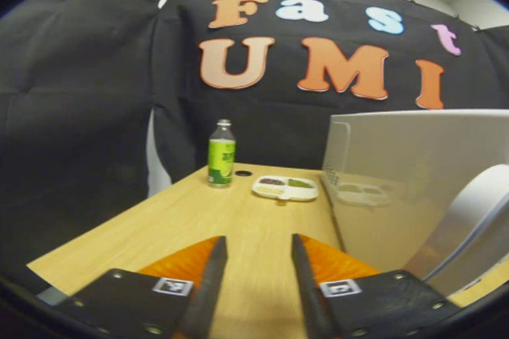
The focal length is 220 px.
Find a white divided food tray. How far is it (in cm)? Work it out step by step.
Pixel: (275, 189)
Edges: (253, 184), (319, 192)
Span in the image = √((319 − 253)² + (192 − 184)²) = 66 px
Actual span ≈ 18.6 cm
Distance = focal length × actual span / span in the image = 220 × 18.6 / 66 = 62.0 cm
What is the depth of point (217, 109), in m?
0.935
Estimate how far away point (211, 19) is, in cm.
86.2
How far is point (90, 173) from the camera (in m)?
0.656
